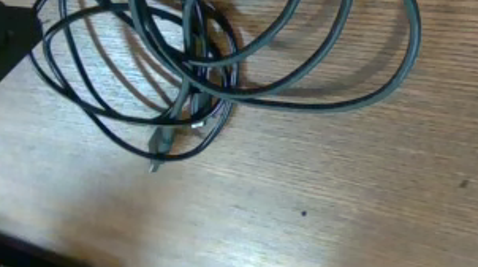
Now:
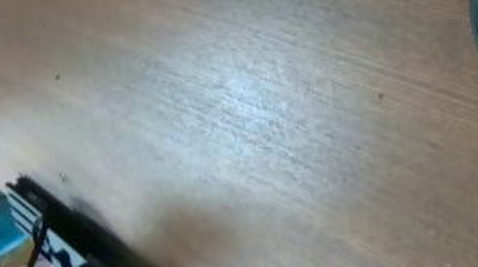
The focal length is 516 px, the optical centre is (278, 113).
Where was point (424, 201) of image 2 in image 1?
[266, 111]
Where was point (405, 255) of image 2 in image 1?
[269, 169]
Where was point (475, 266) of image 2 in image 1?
[327, 159]
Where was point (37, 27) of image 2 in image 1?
out of view
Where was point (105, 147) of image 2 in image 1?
out of view
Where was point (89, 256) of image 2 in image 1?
out of view
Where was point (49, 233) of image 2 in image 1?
out of view
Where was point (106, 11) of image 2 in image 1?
out of view
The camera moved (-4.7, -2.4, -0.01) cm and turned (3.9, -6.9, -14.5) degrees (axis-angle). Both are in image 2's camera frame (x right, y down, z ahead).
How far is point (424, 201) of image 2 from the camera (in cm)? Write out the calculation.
Same point in image 1: (266, 111)
Lens distortion: small
Without the rotation = (266, 111) rotated by (-3.9, 6.9, 14.5) degrees = (324, 151)
Parallax in x = 324 - 424 = -100 px
Pixels from centre = 324 - 278 = 46 px
Depth = (focal length · move right - pixels from centre · move ahead) / parallax = (516 · (-4.7) - 46 · (-0.01)) / (-100) = (-2425.2 - (-0.46)) / (-100) = -2424.74 / (-100) = 24.2 cm
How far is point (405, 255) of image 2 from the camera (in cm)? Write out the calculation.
Same point in image 1: (269, 169)
Lens distortion: small
Without the rotation = (269, 169) rotated by (-3.9, 6.9, 14.5) degrees = (312, 209)
Parallax in x = 312 - 405 = -93 px
Pixels from centre = 312 - 278 = 34 px
Depth = (focal length · move right - pixels from centre · move ahead) / parallax = (516 · (-4.7) - 34 · (-0.01)) / (-93) = (-2425.2 - (-0.34)) / (-93) = -2424.86 / (-93) = 26.1 cm
